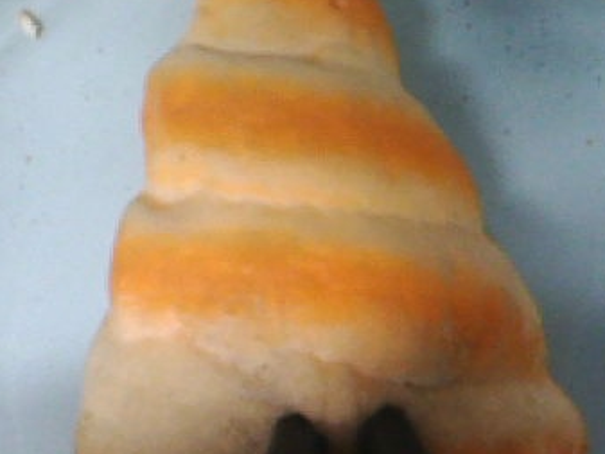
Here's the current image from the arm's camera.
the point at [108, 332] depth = 0.125 m.
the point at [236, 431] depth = 0.114 m.
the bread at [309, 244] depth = 0.118 m.
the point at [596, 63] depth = 0.163 m.
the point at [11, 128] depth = 0.159 m.
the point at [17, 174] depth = 0.159 m.
